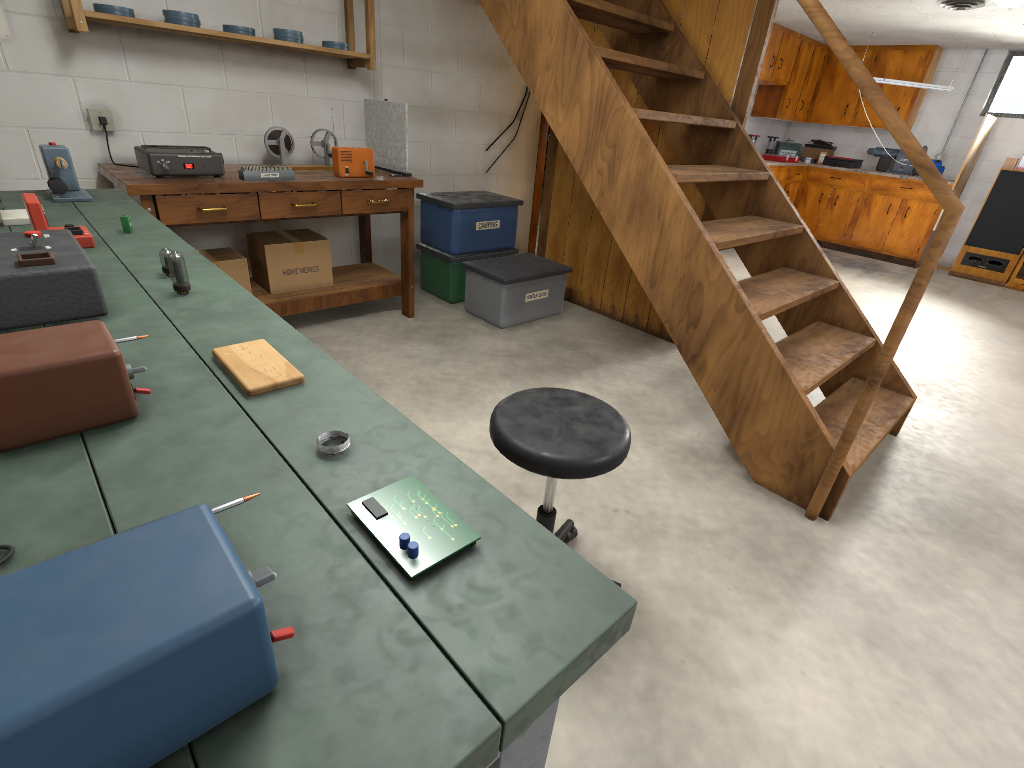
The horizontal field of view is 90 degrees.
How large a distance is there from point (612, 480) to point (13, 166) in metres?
2.794

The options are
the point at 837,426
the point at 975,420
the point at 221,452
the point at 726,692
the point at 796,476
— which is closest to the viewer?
the point at 221,452

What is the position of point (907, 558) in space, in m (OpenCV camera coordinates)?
(1.293, 0.570, 1.688)

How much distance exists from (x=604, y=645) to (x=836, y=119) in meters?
7.636

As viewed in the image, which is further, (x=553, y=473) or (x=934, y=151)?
(x=934, y=151)

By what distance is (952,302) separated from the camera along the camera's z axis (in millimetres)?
4619

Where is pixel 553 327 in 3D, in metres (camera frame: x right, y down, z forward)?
(0.260, -0.354, 3.234)

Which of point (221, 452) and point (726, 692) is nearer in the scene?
point (221, 452)

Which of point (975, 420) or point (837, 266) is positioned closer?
point (975, 420)

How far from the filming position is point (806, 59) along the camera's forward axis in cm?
577.5

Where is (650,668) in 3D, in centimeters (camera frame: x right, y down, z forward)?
(34.0, 69.9, 126.9)

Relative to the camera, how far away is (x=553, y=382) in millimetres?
2573

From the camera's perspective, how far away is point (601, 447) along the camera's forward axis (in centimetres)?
110.4

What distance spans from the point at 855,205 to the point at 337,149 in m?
6.032

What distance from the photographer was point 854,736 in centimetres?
116.7

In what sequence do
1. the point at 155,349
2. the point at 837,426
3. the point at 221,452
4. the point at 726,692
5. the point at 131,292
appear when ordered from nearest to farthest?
the point at 221,452 → the point at 155,349 → the point at 131,292 → the point at 726,692 → the point at 837,426

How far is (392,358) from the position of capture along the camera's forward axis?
265.3 cm

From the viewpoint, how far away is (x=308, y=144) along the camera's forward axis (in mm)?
2926

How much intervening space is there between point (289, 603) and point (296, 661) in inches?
2.18

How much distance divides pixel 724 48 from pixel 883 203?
455.3 centimetres

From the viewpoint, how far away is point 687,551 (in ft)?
5.347

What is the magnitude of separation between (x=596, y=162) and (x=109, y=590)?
216.0 centimetres

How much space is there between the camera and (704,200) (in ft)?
9.167
